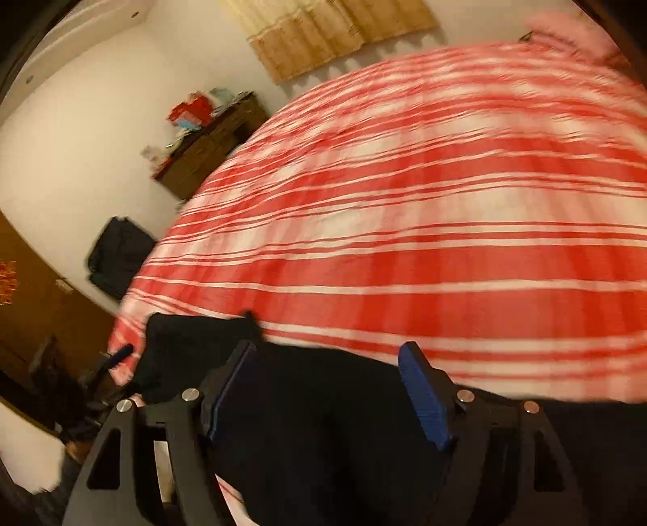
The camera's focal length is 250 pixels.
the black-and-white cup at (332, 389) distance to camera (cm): can't see any black-and-white cup
distance from camera to the black bag (cm): 148
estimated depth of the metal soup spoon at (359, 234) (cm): metal soup spoon not found
the point at (409, 210) camera depth (cm): 22
proximity winner the checked cover at (425, 211) vs the point at (358, 377): point at (358, 377)
